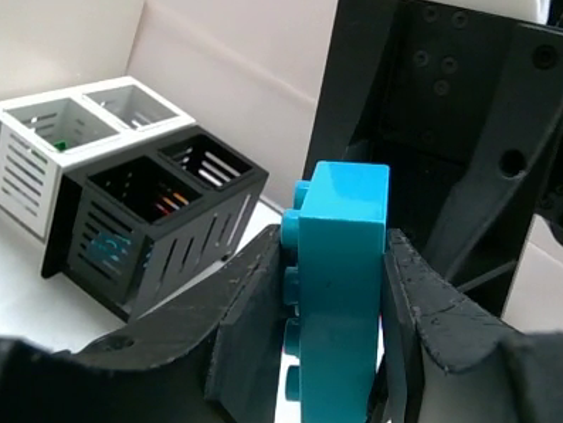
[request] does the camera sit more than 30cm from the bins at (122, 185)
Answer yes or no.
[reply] yes
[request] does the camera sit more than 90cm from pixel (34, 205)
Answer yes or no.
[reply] no
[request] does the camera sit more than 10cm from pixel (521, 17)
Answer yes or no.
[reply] yes
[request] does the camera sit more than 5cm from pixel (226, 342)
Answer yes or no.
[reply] yes
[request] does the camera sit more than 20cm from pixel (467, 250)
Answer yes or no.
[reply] no
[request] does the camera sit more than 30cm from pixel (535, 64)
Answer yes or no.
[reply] no
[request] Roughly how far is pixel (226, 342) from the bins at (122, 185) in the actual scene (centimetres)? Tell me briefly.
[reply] Estimated: 52cm.
